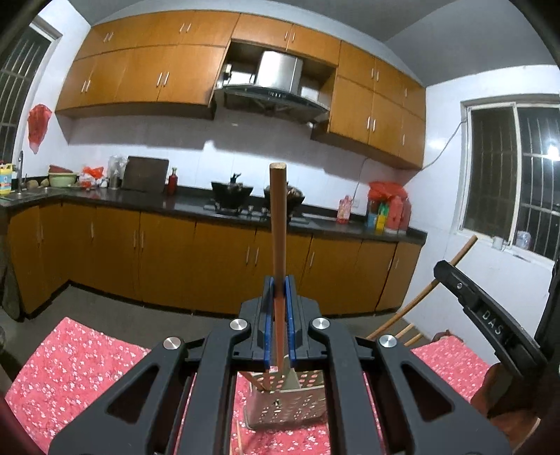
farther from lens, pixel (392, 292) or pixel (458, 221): pixel (392, 292)
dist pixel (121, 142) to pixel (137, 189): 1.7 ft
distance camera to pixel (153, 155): 5.2 ft
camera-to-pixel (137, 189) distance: 5.0 ft
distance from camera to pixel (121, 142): 4.8 ft
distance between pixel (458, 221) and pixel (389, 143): 3.1 ft
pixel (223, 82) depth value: 5.0 ft
